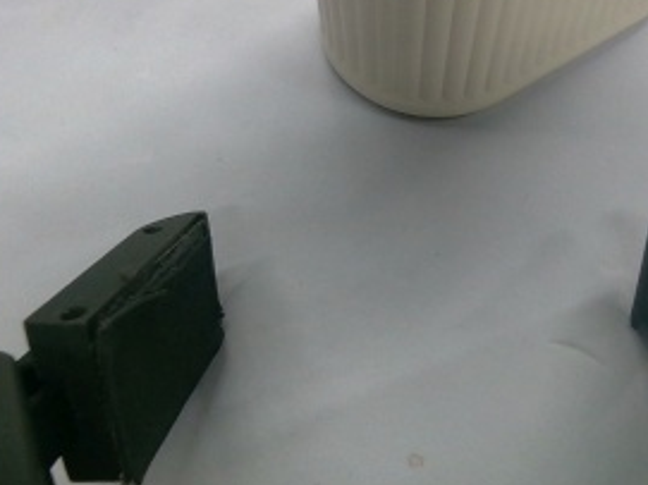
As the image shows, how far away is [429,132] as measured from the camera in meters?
0.120

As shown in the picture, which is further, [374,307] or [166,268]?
[374,307]

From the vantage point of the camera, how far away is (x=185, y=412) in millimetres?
99

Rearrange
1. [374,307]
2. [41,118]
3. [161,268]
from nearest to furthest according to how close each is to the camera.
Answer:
[161,268], [374,307], [41,118]

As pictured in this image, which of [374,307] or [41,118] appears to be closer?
[374,307]

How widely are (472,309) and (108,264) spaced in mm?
65

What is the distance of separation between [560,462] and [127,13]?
0.148 m

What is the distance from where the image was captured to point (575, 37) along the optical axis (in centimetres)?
11.6

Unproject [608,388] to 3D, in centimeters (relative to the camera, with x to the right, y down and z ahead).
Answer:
(5.4, 2.8, 9.1)

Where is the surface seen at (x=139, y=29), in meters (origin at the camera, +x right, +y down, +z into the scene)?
(-0.047, -0.055, 0.142)

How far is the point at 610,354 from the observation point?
0.094 meters

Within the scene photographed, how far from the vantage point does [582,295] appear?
0.099 metres

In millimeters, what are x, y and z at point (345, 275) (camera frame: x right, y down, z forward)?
(5, 7, 107)

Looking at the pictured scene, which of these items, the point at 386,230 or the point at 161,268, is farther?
the point at 386,230

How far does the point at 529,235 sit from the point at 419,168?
0.094ft

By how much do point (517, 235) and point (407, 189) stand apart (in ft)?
0.085

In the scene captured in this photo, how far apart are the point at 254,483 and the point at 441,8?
92 millimetres

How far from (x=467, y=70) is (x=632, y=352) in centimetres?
6.7

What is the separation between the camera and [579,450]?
0.088m

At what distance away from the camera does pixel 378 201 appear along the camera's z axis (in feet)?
0.372

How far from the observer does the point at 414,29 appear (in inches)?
3.90

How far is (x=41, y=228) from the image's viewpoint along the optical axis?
119mm

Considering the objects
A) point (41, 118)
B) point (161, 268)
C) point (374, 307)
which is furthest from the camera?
point (41, 118)
